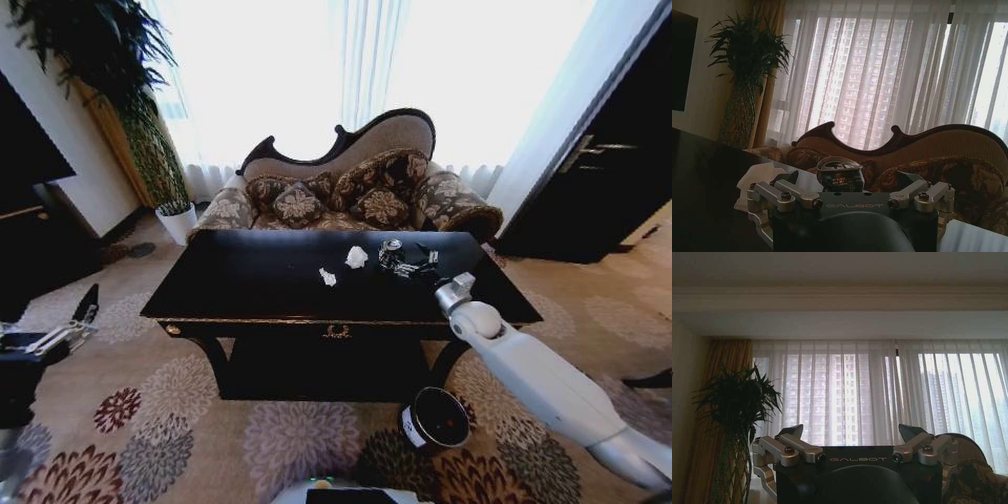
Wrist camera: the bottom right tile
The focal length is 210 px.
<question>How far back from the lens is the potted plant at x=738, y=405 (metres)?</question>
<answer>around 1.790 m</answer>
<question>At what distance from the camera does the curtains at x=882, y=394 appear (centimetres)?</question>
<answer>around 269.5 cm</answer>
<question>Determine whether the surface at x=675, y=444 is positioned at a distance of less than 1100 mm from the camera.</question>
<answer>no</answer>
